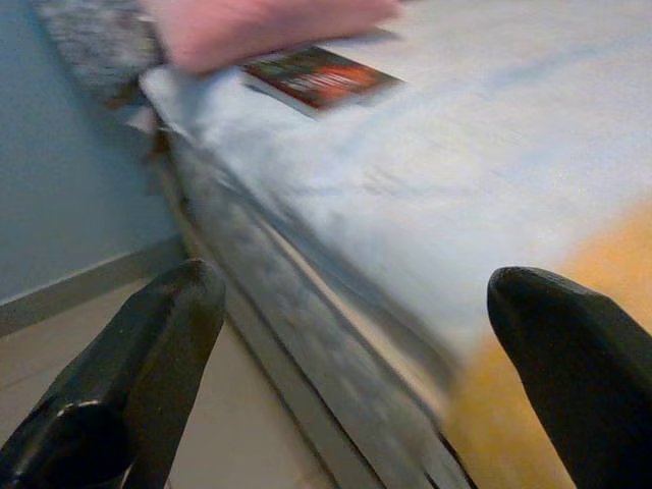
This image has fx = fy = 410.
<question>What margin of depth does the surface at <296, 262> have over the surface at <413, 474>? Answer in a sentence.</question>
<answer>The distance from the camera to the surface at <296, 262> minus the distance to the surface at <413, 474> comes out to 82 millimetres.</answer>
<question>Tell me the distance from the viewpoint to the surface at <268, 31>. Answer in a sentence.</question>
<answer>In this image, the depth of the surface at <268, 31> is roughly 626 millimetres.</answer>
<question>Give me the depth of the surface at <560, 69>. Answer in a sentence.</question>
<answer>The surface at <560, 69> has a depth from the camera of 472 millimetres.</answer>
